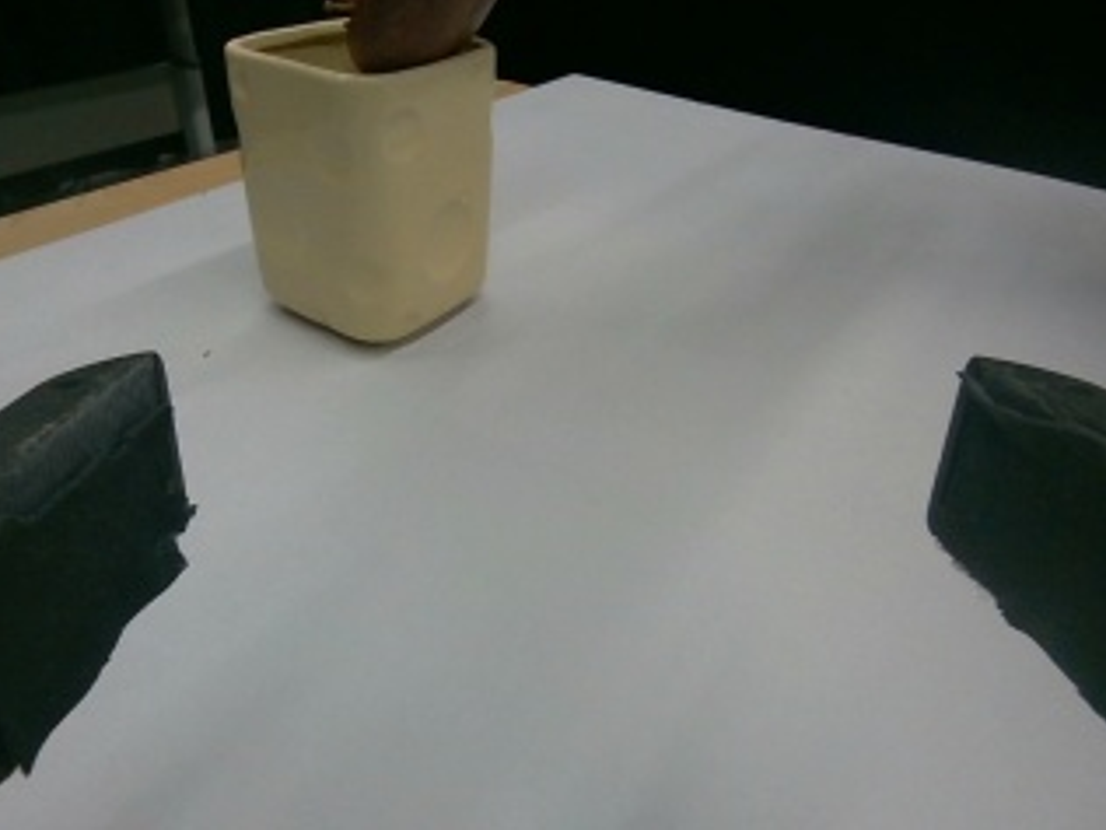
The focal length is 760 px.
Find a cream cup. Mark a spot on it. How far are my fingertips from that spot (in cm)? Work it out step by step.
Where the fingertips would meet: pixel (572, 423), depth ≈ 11.2 cm
Cream cup: pixel (365, 180), depth ≈ 26.9 cm
Forward = object depth − fingertip depth = 26.9 − 11.2 = 15.7 cm
Right of the fingertips ≈ -5.9 cm
Down from the fingertips ≈ -8.4 cm
Straight-line distance = √(forward² + right² + down²) = √(15.7² + (-5.9)² + (-8.4)²) = 18.8 cm
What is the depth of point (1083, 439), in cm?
6.4
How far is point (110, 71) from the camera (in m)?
1.629
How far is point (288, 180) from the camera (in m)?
0.286
